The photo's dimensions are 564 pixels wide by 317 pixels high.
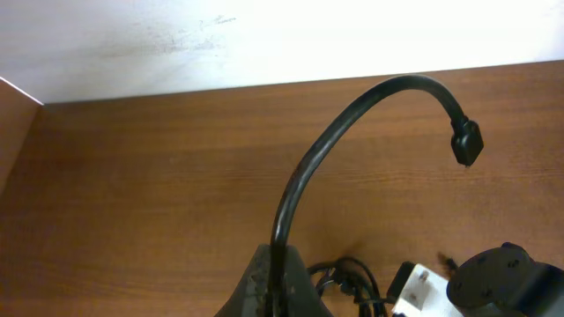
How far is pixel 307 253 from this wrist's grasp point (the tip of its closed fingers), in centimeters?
40.3

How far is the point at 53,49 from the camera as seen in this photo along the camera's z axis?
0.545 metres

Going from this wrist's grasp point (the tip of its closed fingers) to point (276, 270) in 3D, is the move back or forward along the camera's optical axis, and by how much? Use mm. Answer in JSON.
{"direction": "back", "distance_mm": 20}

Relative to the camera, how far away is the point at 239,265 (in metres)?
0.480

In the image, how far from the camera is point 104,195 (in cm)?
56.8

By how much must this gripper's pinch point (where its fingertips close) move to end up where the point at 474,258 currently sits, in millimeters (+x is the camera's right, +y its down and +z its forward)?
(149, 43, 123)

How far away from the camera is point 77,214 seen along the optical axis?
558 mm

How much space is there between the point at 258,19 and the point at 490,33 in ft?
1.374

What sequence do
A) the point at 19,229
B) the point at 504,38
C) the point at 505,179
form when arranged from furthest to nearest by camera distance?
the point at 19,229, the point at 504,38, the point at 505,179

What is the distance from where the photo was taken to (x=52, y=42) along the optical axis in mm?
530

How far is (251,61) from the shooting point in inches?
22.67

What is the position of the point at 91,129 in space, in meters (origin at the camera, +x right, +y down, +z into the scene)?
(-0.436, -0.067, 0.645)

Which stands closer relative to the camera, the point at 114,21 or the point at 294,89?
the point at 114,21

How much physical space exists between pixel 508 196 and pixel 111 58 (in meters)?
0.773

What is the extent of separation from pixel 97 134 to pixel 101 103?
0.286ft

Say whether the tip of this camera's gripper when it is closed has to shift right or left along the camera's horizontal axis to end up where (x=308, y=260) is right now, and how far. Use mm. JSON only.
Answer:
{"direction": "right", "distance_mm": 44}

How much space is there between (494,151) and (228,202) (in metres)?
0.493

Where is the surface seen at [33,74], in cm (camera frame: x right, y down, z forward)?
(-53.4, -18.2, 60.6)

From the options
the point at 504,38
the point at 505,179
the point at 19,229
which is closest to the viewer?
the point at 505,179

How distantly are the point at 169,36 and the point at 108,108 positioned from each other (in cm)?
27.0

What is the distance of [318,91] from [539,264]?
49.7 cm

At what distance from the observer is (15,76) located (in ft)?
2.005

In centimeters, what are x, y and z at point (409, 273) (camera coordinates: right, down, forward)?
(12.3, 11.1, 27.7)

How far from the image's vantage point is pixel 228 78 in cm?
62.5

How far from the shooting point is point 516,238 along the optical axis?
1.465 ft

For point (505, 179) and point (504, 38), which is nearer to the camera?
point (505, 179)

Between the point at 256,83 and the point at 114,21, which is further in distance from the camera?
the point at 256,83
